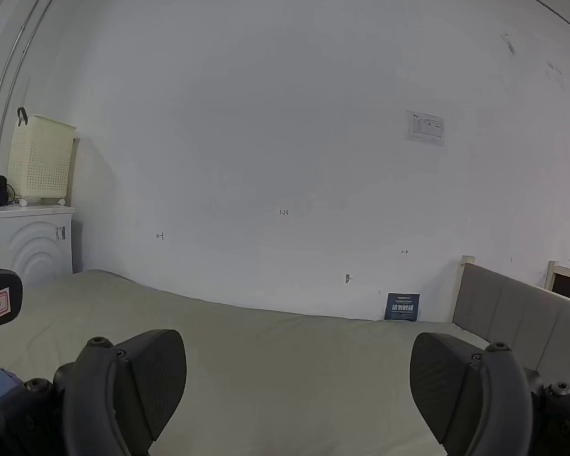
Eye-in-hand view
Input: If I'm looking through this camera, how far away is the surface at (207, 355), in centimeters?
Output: 72.8 centimeters, roughly.
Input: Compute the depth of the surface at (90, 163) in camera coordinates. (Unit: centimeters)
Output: Somewhere near 130.1 centimeters.
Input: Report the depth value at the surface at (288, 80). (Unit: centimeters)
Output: Roughly 116.8 centimeters.
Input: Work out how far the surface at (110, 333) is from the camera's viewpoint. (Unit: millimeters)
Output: Approximately 704 millimeters.
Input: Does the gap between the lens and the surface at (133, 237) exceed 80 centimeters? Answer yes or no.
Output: yes
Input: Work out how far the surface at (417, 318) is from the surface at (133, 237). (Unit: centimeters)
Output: It's about 158.1 centimeters.
